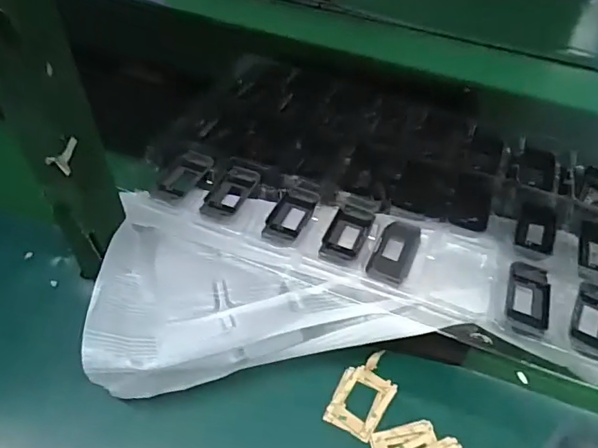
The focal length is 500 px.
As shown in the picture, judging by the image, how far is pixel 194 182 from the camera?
1.692ft

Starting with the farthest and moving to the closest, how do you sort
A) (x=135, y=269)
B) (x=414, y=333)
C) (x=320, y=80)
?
(x=320, y=80), (x=135, y=269), (x=414, y=333)

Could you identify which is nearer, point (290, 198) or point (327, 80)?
point (290, 198)

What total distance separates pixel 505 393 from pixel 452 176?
227mm

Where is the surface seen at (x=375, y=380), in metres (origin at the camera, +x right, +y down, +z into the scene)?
(0.068, 0.139, 0.442)

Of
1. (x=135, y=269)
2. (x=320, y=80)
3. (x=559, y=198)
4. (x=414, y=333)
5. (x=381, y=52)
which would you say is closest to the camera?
(x=414, y=333)

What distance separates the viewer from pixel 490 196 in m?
0.52

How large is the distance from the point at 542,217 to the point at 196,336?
1.187 ft

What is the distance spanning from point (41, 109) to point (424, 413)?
0.38 metres

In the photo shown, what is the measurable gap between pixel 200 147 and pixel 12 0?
26.5 centimetres

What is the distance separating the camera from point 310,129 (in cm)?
58.6

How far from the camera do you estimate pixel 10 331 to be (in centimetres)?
50.7

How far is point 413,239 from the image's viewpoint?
0.48 metres

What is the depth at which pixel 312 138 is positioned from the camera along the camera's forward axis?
1.885 ft

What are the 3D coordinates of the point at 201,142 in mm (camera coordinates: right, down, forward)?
(-109, -91, 561)

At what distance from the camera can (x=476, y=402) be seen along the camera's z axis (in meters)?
0.42

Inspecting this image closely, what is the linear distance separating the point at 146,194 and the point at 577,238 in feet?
1.42

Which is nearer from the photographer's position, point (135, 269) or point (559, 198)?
point (135, 269)

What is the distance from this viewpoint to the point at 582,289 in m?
0.45

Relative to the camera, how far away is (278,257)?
0.46 m

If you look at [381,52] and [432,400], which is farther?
[381,52]

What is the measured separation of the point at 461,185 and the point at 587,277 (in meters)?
0.15

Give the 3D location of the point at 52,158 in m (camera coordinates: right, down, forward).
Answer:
(-0.184, -0.049, 0.381)
